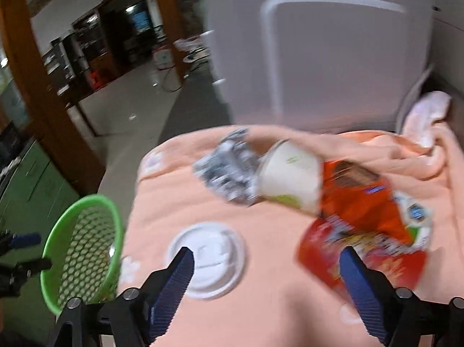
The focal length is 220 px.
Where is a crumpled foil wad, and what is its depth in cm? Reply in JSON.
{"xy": [226, 170], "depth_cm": 25.0}
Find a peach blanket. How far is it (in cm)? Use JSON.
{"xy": [248, 341], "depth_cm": 16.9}
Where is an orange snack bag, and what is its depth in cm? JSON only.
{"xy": [362, 195], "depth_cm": 15.0}
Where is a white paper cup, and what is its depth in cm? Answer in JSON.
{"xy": [291, 180], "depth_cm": 21.8}
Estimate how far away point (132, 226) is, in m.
0.266
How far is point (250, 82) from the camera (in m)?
0.241
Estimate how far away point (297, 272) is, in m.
0.209
